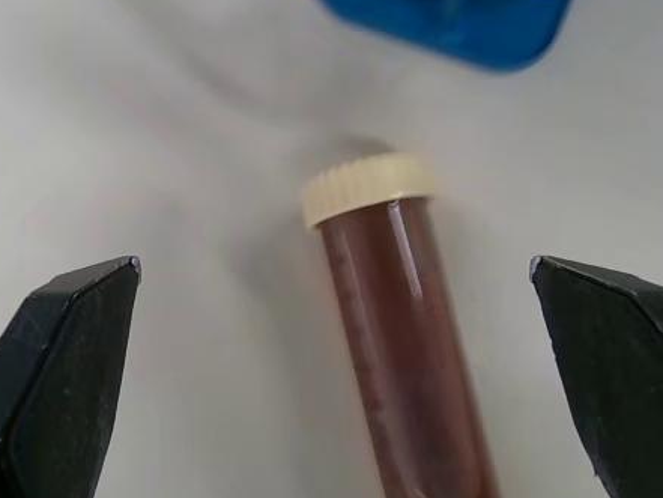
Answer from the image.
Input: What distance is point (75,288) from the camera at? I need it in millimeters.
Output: 77
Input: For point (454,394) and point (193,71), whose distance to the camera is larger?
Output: point (193,71)
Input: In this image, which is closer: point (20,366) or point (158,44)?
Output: point (20,366)
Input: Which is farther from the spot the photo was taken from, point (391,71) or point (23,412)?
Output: point (391,71)
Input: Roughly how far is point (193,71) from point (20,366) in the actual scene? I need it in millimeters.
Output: 120
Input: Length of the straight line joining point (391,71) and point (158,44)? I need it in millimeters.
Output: 67
